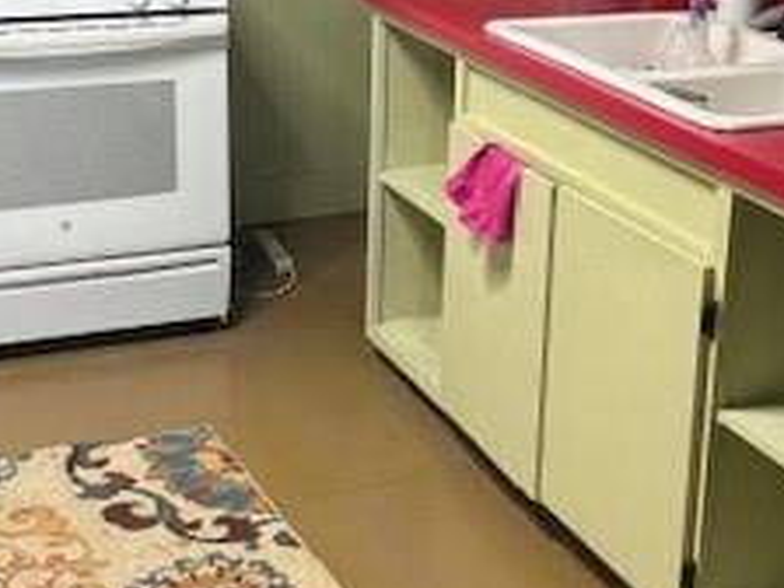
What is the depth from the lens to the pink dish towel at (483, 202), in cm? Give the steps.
Edge pixels: (485, 142), (485, 248)
Real span parallel to the image plane ≈ 19.3 cm
Apparent span = 248 - 142 = 106 px
Focal length ≈ 1680 px
Depth = focal length × real span / apparent span = 1680 × 19.3 / 106 = 305.9 cm
